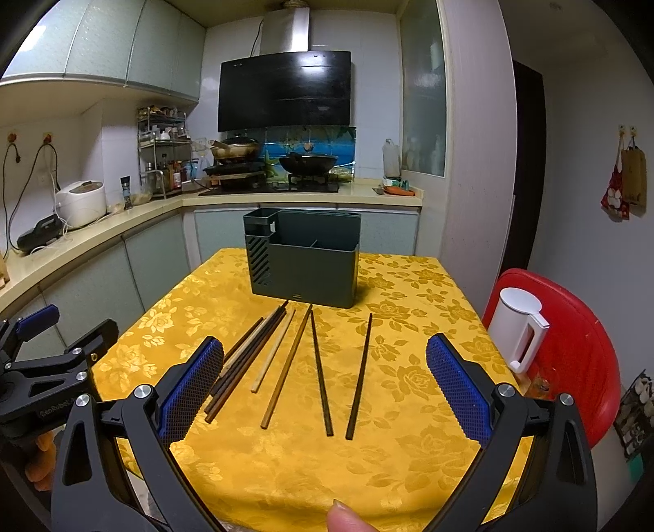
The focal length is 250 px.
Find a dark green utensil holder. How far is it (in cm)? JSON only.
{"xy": [306, 262], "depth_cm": 44.4}
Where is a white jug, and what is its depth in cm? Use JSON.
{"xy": [517, 327], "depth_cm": 48.4}
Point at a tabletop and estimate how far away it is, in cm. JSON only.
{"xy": [428, 462], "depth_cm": 18.7}
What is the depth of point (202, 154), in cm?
151.0
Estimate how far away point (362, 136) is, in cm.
146.2
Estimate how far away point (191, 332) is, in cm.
38.2
